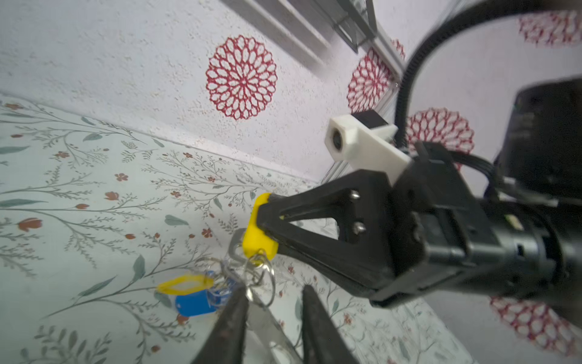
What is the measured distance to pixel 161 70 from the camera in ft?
1.304

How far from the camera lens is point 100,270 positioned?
0.636 ft

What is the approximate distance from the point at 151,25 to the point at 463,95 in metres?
0.745

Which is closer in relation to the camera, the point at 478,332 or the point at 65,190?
the point at 65,190

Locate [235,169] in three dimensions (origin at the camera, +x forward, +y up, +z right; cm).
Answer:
(48.7, 2.5, -9.0)

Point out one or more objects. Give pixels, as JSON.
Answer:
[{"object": "keyring", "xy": [267, 323]}]

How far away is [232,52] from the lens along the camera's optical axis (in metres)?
0.432

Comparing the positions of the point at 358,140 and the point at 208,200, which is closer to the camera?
the point at 358,140

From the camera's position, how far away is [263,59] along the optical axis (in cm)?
46.4

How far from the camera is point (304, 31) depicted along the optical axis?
0.463 m

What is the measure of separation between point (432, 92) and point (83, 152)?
32.43 inches

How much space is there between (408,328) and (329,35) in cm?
60.4

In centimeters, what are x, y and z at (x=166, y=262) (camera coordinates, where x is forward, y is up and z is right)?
(23.2, -8.8, -12.2)

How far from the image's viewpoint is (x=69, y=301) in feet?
0.546

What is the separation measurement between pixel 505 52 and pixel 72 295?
2.898 ft

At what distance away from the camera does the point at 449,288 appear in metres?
0.104

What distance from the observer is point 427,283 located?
96 mm

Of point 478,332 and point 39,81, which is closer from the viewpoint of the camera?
point 39,81
